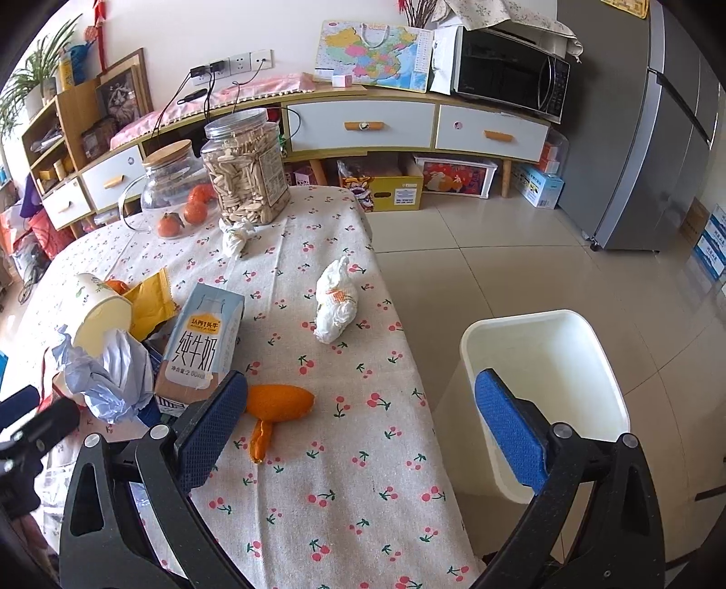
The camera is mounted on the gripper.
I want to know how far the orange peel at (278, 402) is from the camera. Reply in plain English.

Looking through the camera, the orange peel at (278, 402) is about 182 millimeters away.

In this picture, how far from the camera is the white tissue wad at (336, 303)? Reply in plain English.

The white tissue wad at (336, 303) sits 241 millimeters from the camera.

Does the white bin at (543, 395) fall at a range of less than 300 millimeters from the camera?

no

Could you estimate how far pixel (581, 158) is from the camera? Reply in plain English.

The z-distance from the camera to pixel (581, 158) is 780 millimeters.

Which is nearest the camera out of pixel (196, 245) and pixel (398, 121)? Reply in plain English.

Looking at pixel (196, 245) and pixel (398, 121), the camera sits closer to pixel (196, 245).

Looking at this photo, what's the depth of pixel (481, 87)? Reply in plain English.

The z-distance from the camera to pixel (481, 87) is 640 millimeters.

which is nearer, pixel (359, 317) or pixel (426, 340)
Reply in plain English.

The nearer to the camera, of pixel (359, 317) and pixel (426, 340), is pixel (359, 317).

